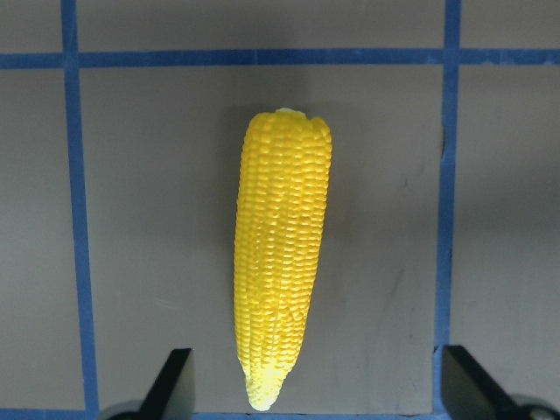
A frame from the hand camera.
[INFO] gap fingertips the corn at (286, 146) (centimetres): 10.6
